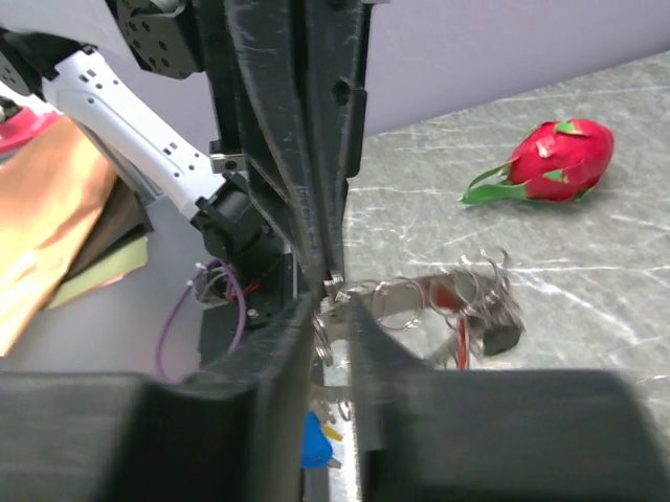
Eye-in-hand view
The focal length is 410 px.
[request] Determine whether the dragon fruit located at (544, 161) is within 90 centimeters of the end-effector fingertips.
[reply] Yes.
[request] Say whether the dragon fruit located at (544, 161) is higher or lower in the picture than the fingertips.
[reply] Higher.
